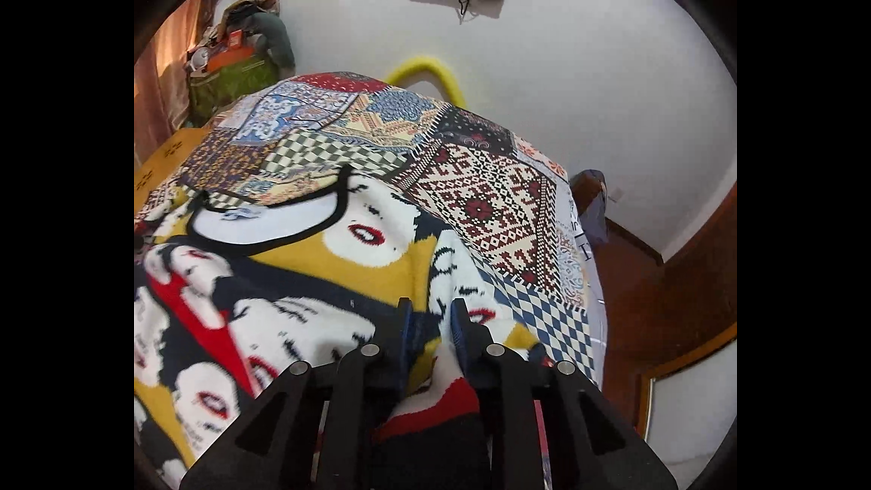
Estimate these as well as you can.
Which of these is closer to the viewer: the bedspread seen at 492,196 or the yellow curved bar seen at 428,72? bedspread
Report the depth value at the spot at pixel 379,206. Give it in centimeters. 16.4
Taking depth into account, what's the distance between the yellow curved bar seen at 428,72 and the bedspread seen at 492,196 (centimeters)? 99.2
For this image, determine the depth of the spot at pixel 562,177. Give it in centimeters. 38.5
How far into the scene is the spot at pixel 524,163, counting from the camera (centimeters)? 35.1
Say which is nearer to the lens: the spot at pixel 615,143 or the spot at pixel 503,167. spot at pixel 503,167
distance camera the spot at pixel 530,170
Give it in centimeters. 34.6
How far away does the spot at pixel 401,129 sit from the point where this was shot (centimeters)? 35.6
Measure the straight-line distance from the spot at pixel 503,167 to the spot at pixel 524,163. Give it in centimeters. 5.2
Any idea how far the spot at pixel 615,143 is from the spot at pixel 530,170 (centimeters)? 105.6
